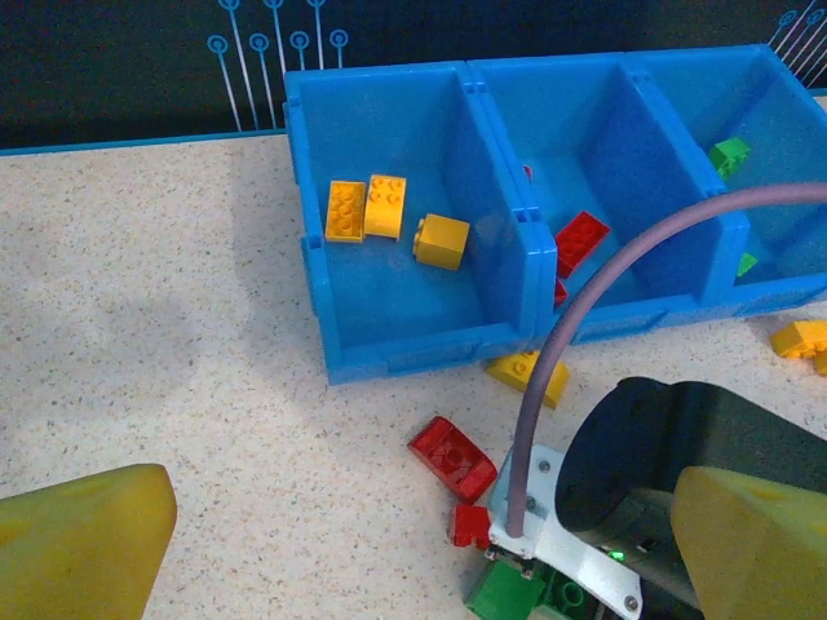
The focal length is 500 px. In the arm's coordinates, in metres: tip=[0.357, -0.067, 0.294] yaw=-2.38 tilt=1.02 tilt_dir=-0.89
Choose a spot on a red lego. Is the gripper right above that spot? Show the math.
Red lego: at (441, 446)
Going straight down, the gripper lands at: (374, 576)
Offset right in the picture ≈ 0.044 m
Offset up in the picture ≈ 0.084 m
Picture right, in the arm's axes = (cos(yaw), sin(yaw)) = (cos(-2.38), sin(-2.38)) = (-0.724, -0.690)
Picture up, in the arm's axes = (-sin(yaw), cos(yaw)) = (0.690, -0.724)
Move = offset right × picture right + offset up × picture up = 0.044 × (-0.724, -0.690) + 0.084 × (0.690, -0.724) = (0.026, -0.091) m
Target = tip + move = (0.357, -0.067) + (0.026, -0.091) = (0.383, -0.158) m
Length of the move = √(0.026² + (-0.091)²) = 0.095 m
Lined up (within 0.02 m)? 0.095 ≥ 0.02, so no
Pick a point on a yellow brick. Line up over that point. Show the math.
Yellow brick: at (441, 238)
Going straight down, the gripper lands at: (374, 576)
Offset right in the picture ≈ 0.045 m
Offset up in the picture ≈ 0.257 m
Picture right, in the arm's axes = (cos(yaw), sin(yaw)) = (cos(-2.38), sin(-2.38)) = (-0.724, -0.690)
Picture up, in the arm's axes = (-sin(yaw), cos(yaw)) = (0.690, -0.724)
Move = offset right × picture right + offset up × picture up = 0.045 × (-0.724, -0.690) + 0.257 × (0.690, -0.724) = (0.145, -0.217) m
Target = tip + move = (0.357, -0.067) + (0.145, -0.217) = (0.502, -0.284) m
Length of the move = √(0.145² + (-0.217)²) = 0.261 m
Lined up before moving (within 0.02 m)? 0.261 ≥ 0.02, so no
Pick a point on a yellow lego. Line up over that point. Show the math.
Yellow lego: at (385, 194)
Going straight down, the gripper lands at: (374, 576)
Offset right in the picture ≈ -0.005 m (measured parallel to the ground, though from here the point appears right of the landing spot)
Offset up in the picture ≈ 0.295 m
Picture right, in the arm's axes = (cos(yaw), sin(yaw)) = (cos(-2.38), sin(-2.38)) = (-0.724, -0.690)
Picture up, in the arm's axes = (-sin(yaw), cos(yaw)) = (0.690, -0.724)
Move = offset right × picture right + offset up × picture up = -0.005 × (-0.724, -0.690) + 0.295 × (0.690, -0.724) = (0.207, -0.210) m
Target = tip + move = (0.357, -0.067) + (0.207, -0.210) = (0.564, -0.277) m
Length of the move = √(0.207² + (-0.210)²) = 0.295 m
Lined up before moving (within 0.02 m)? 0.295 ≥ 0.02, so no
